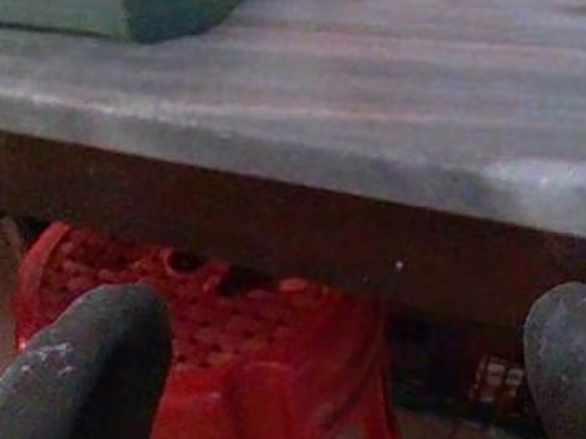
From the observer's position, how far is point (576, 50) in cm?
23.5

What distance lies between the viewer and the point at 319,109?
0.218 meters

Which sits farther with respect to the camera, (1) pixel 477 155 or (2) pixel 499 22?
(2) pixel 499 22

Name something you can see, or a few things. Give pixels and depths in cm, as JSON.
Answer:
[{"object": "red plastic stool", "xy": [271, 436], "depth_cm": 46.3}]

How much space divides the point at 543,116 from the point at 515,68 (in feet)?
0.104

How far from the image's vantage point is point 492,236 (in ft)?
0.629

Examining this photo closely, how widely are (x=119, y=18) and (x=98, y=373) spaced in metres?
0.211

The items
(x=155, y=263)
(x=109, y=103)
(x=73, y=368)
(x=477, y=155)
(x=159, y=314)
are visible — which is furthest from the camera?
(x=155, y=263)

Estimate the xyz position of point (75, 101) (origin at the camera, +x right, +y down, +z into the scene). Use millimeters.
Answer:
(-73, -39, 232)

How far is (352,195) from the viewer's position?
0.205 m

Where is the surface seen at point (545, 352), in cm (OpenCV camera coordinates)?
(3.6, 1.9, 9.4)

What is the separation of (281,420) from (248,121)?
0.964 feet

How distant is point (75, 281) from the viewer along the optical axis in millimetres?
530

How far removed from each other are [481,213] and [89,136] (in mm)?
134

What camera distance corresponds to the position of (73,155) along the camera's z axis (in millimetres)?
244

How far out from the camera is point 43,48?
0.261 metres

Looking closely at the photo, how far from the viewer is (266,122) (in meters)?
0.214

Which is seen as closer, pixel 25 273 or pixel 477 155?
pixel 477 155
